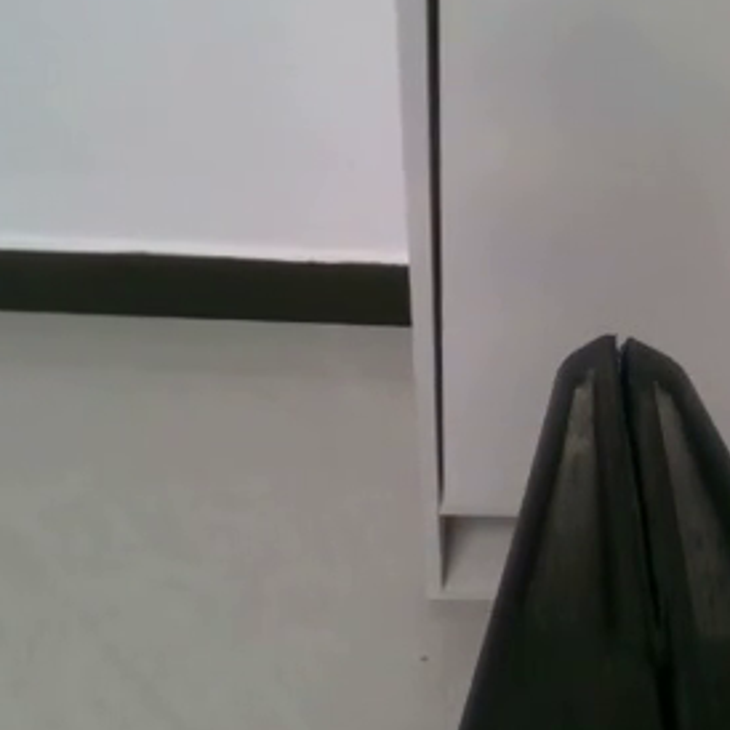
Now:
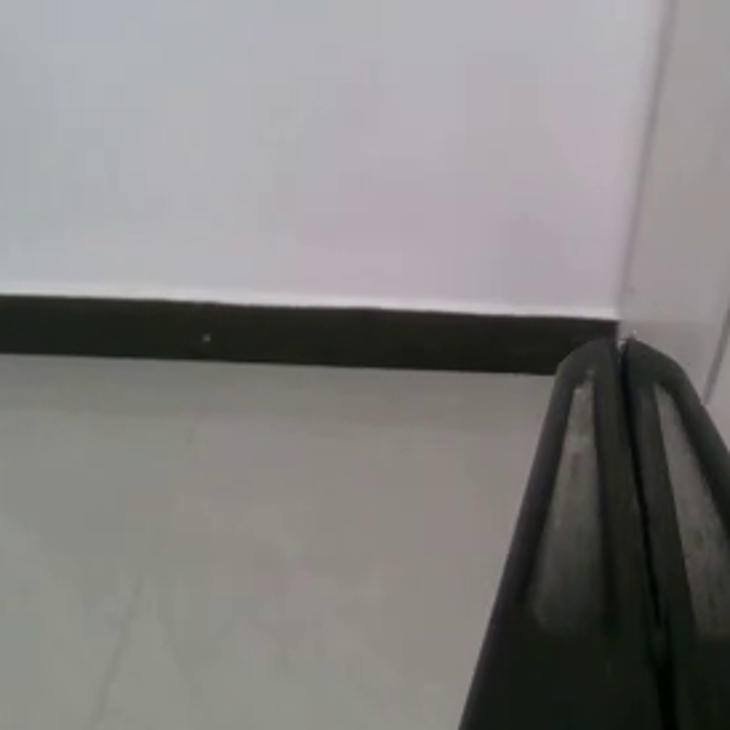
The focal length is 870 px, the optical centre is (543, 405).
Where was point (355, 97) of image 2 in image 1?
[60, 5]
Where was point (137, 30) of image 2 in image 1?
out of view
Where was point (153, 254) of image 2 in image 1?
out of view
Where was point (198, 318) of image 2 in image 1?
out of view
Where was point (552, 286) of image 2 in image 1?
[356, 229]
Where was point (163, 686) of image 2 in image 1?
out of view
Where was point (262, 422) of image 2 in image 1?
[27, 384]
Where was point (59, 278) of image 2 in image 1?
out of view
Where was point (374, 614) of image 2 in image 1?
[121, 615]
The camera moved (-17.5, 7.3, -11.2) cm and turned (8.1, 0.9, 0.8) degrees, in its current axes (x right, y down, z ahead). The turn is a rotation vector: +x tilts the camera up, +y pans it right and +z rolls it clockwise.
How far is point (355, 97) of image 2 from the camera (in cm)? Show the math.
Match in image 1: (60, 5)
Lens distortion: small
With the camera's turn undone = (60, 5) rotated by (-8.1, -0.9, -0.8) degrees = (63, 149)
Parallax in x = 63 - 355 = -292 px
Pixels from centre = 63 - 543 = -480 px
Depth = (focal length · move right - pixels from centre · move ahead) / parallax = (870 · (-17.5) - (-480) · (-11.2)) / (-292) = (-15225 - 5376) / (-292) = -20601 / (-292) = 70.6 cm
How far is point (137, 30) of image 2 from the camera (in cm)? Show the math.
Match in image 1: out of view, so can't triangulate
Depth ≈ 65.3 cm
